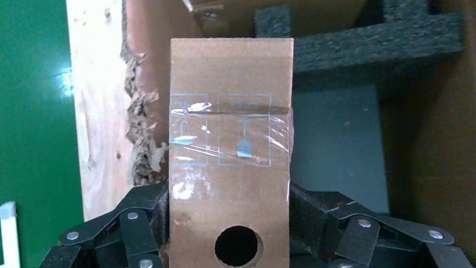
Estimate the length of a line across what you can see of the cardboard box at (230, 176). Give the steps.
Real size ≈ 5.3 cm
Edge pixels: (170, 176), (288, 176)
Apparent size = 288 - 170 = 118 px
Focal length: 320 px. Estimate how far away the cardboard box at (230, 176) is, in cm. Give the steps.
Distance from the camera = focal length * real size / apparent size = 320 * 5.3 / 118 = 14.4 cm
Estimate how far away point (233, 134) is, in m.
0.141
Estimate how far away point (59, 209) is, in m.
0.479
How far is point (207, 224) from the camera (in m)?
0.142
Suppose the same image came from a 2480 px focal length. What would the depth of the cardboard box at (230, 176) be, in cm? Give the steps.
Distance from the camera = focal length * real size / apparent size = 2480 * 5.3 / 118 = 111.4 cm
